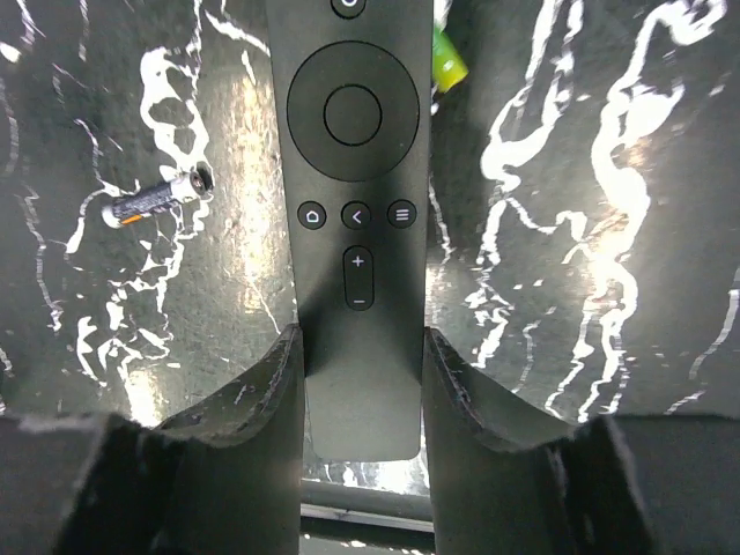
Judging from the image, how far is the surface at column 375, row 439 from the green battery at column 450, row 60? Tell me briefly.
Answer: approx 0.129 metres
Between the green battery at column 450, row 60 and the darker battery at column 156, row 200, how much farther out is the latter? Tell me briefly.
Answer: Close to 0.029 metres.
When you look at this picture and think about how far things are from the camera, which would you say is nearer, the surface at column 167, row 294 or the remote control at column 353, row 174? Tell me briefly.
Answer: Looks like the remote control at column 353, row 174.
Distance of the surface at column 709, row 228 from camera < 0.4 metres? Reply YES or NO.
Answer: YES
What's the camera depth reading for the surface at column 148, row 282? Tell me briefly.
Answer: 0.202 metres, roughly.
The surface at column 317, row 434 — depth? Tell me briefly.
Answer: 0.152 metres.
